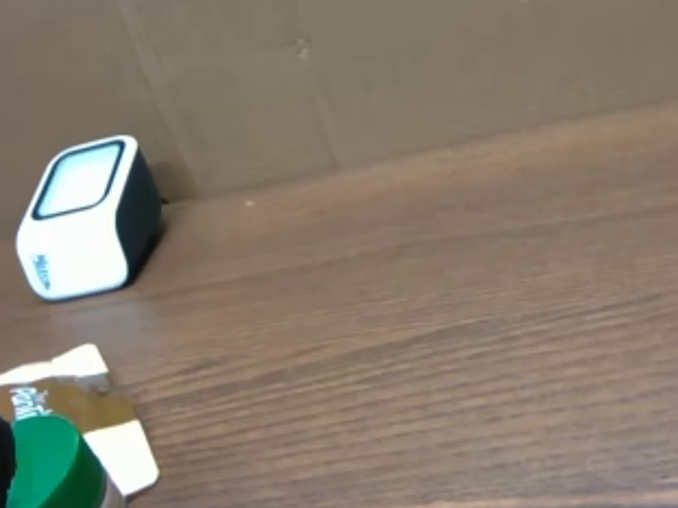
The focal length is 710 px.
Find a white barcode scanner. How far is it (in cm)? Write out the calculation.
Pixel: (88, 232)
Opposite edges: (17, 237), (159, 201)
Size in pixels = sqrt((159 - 17)**2 + (237 - 201)**2) = 146 px
Actual size ~ 11.8 cm
Distance = focal length * actual size / size in pixels = 710 * 11.8 / 146 = 57.4 cm
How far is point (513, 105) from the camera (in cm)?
61.4
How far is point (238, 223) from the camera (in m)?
0.61
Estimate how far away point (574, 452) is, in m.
0.31
